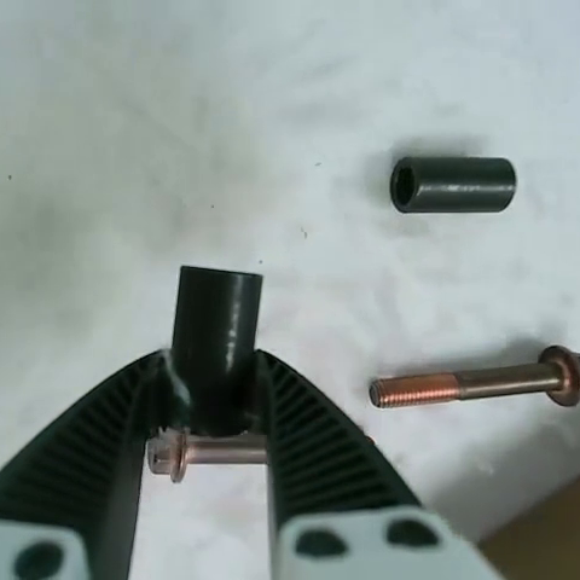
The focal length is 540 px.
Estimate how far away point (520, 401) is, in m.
0.190
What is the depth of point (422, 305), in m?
0.183
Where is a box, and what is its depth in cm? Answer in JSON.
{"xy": [561, 532], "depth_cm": 17.8}
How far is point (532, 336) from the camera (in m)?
0.190
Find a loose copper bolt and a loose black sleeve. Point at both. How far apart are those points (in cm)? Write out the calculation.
Loose copper bolt: pixel (481, 383), depth ≈ 17.5 cm
Loose black sleeve: pixel (452, 183), depth ≈ 16.5 cm
Gap in the image plane ≈ 6.4 cm
Depth gap = 17.5 - 16.5 = 1.0 cm
Straight-line distance = √(gap in the image plane² + depth gap²) = √(6.4² + 1.0²) = 6.5 cm
